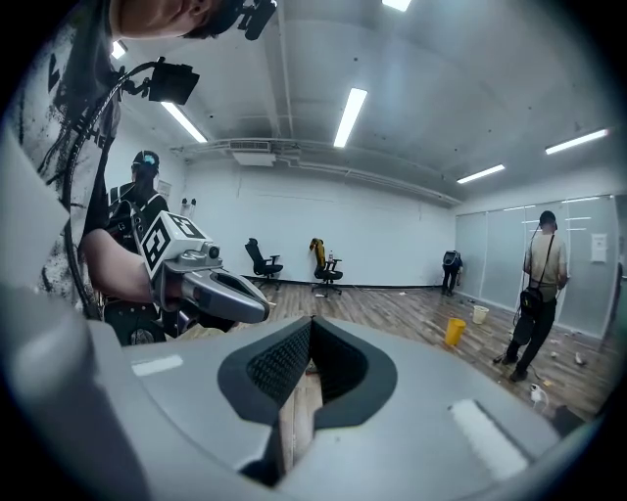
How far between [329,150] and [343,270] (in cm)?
295.6

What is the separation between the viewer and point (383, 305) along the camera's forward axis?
2599 mm

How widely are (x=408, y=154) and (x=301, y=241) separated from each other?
3.773m

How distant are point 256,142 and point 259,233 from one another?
2090mm

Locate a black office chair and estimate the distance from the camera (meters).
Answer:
[262, 263], 3.116 meters

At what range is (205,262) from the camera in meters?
0.173

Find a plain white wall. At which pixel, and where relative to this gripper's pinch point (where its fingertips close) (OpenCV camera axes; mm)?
[392,235], offset (2161, -256, 3684)

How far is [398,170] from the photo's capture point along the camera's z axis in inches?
139.37

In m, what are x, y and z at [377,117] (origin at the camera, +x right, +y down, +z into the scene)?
(1.314, -2.578, 2.376)

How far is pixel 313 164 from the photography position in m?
3.082

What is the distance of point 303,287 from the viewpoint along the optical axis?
3474 millimetres

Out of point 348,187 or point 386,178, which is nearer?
point 386,178

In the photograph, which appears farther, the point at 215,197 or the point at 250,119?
the point at 215,197

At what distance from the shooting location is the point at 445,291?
137.89 inches

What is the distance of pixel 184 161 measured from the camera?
3181 millimetres

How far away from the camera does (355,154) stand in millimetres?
3323

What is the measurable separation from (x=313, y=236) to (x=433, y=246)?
147.96 inches

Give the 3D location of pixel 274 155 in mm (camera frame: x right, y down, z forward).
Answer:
(-856, -1923, 2919)

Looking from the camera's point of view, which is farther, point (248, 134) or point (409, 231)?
point (409, 231)
